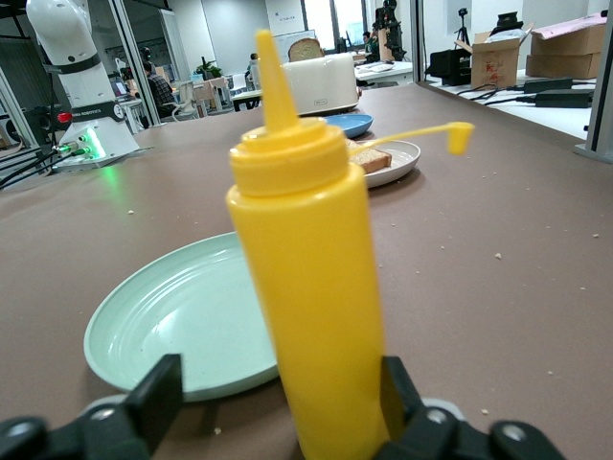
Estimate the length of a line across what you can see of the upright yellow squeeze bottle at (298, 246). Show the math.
Actual size ≈ 4.2 cm
Edge pixels: (244, 253), (371, 238)
Apparent size = √((371 - 244)² + (253 - 238)²) = 128 px
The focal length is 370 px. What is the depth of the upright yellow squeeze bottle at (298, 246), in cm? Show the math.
Depth = focal length · actual size / apparent size = 370 · 4.2 / 128 = 12.1 cm
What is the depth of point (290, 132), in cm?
10.5
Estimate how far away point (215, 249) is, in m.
0.363
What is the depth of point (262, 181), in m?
0.106
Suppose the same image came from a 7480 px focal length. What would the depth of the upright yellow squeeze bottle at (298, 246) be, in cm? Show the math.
Depth = focal length · actual size / apparent size = 7480 · 4.2 / 128 = 245.4 cm
